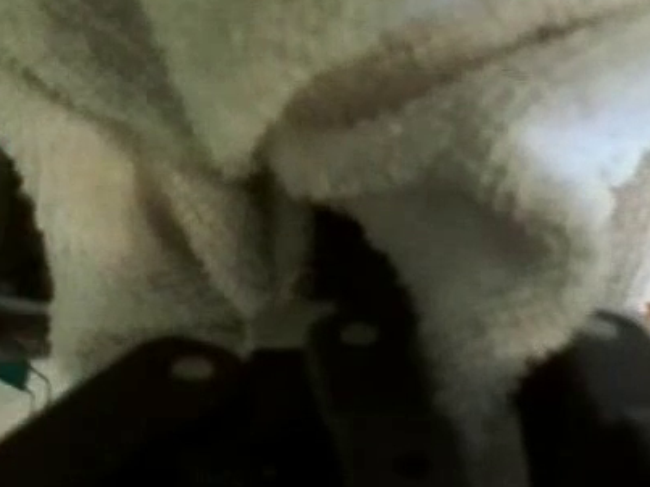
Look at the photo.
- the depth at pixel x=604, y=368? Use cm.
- Estimated at 12.6 cm.
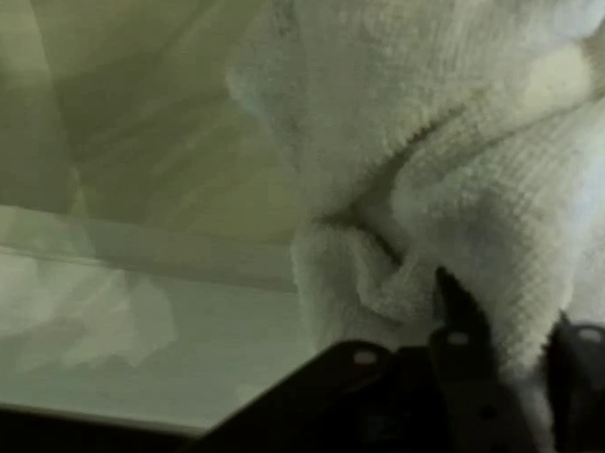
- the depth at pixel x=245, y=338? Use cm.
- Estimated at 26.9 cm.
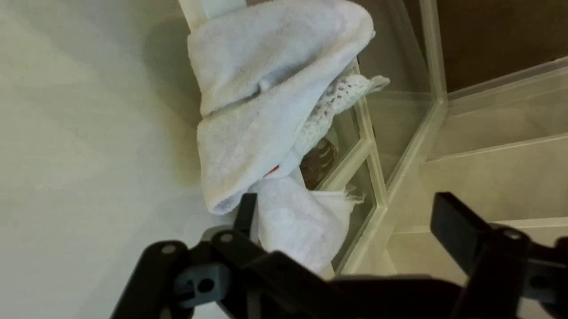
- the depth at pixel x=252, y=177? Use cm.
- Estimated at 28.4 cm.
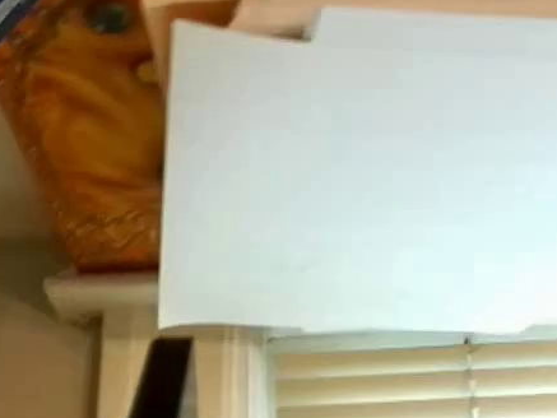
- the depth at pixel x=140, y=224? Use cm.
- Estimated at 56.8 cm.
